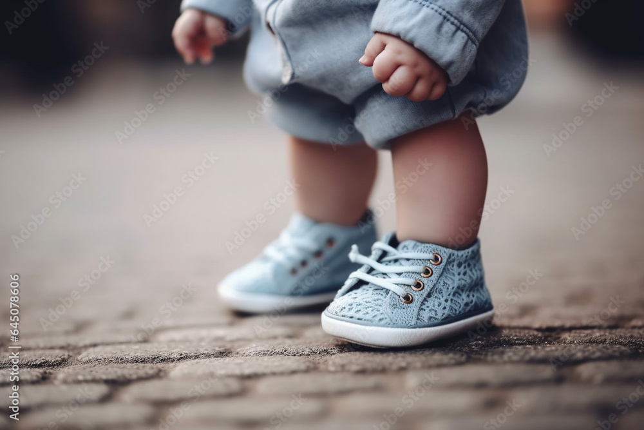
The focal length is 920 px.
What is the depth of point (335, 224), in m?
0.83
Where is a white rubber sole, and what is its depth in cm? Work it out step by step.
Position in the image: (398, 332)
Edge pixels: (326, 331), (493, 314)
Size in the image = sqrt((493 - 326)^2 + (331 - 314)^2) = 168 px
Actual size: about 12.1 cm
Depth = focal length * actual size / size in the image = 920 * 12.1 / 168 = 66.3 cm
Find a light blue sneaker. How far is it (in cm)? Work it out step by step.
Position in the image: (409, 294)
Edge pixels: (322, 314), (484, 280)
Size in the image = sqrt((484 - 322)^2 + (314 - 280)^2) = 166 px
Actual size: about 12.2 cm
Depth = focal length * actual size / size in the image = 920 * 12.2 / 166 = 67.6 cm
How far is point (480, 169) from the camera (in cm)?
69.7
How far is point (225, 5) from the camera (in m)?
0.85
